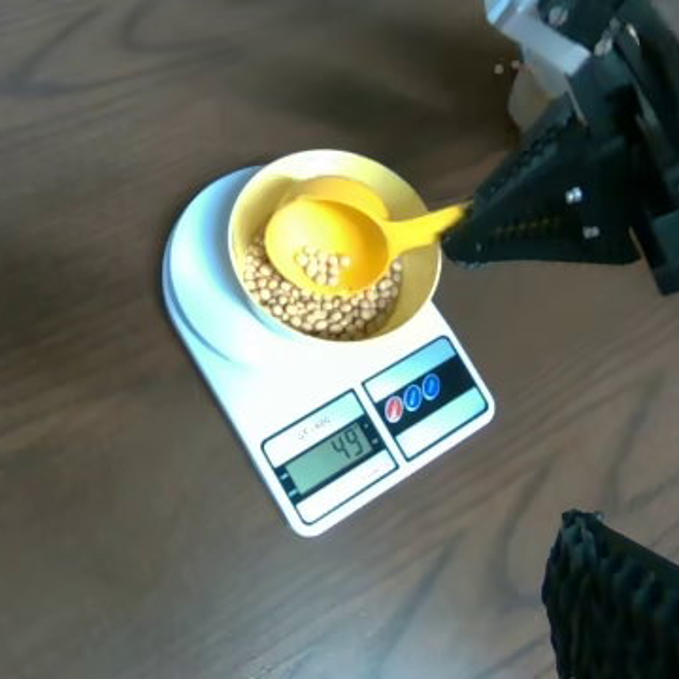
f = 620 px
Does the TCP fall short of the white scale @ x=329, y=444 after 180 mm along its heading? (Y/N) Y
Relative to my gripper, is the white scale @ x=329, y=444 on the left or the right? right
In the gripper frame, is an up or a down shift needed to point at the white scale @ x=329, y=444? down
